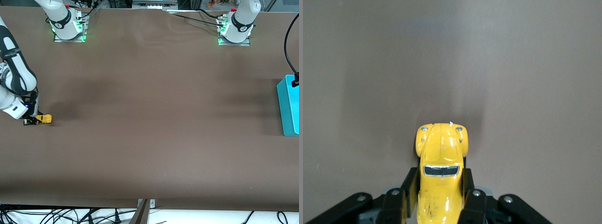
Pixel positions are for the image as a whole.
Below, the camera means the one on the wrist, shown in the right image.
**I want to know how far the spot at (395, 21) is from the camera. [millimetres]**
about 177mm

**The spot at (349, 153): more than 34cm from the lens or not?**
no

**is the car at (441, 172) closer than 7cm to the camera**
no

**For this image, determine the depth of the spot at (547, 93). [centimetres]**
about 19cm

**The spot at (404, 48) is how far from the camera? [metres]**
about 0.18m

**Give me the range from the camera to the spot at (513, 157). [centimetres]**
about 19cm

